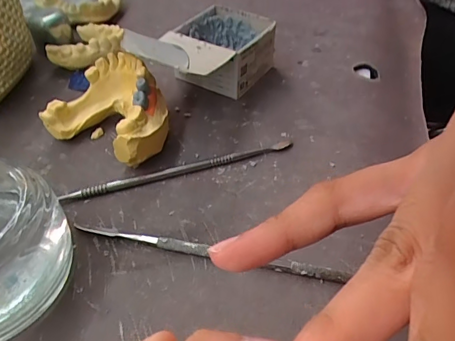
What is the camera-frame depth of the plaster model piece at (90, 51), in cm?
30.9
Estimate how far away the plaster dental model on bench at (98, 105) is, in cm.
23.5
